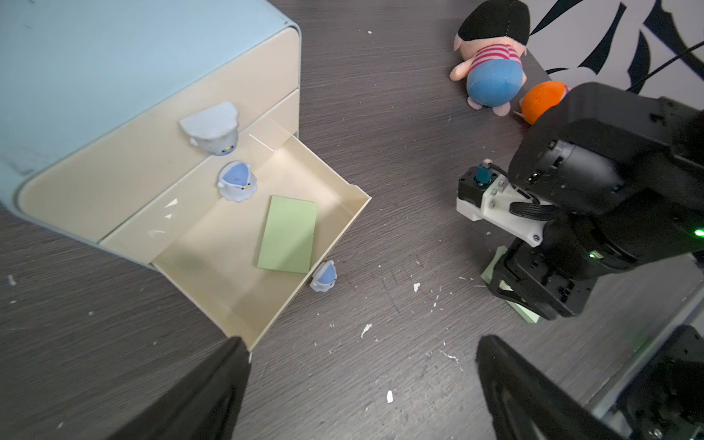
Q: Which side of the gripper, left or right, faces away from the light green sticky note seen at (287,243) in the camera image?
A) left
B) right
A: B
Q: Which of the image's two halves, right or left, should you print if you want the part of the bottom drawer seen at (240,294) in the print?
A) right
B) left
A: B
